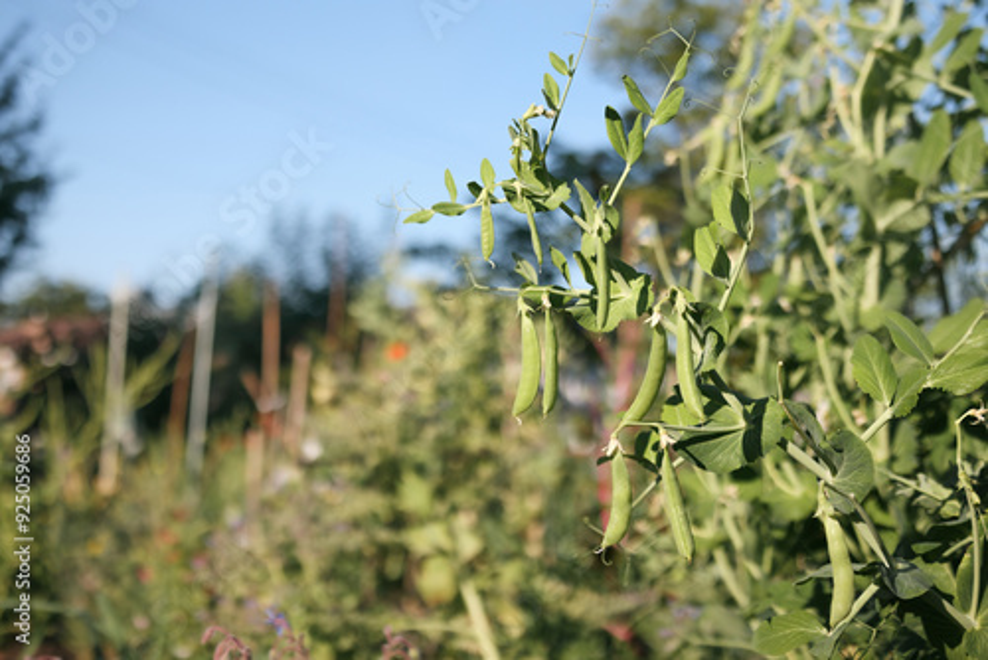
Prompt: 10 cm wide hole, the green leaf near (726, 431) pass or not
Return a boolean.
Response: true

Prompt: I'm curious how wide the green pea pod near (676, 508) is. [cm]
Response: 1.1

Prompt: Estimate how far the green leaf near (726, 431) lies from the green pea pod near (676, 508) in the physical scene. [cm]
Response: 5.6

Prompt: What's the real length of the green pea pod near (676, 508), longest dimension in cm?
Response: 6.8

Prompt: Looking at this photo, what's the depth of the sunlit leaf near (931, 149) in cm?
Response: 103.1

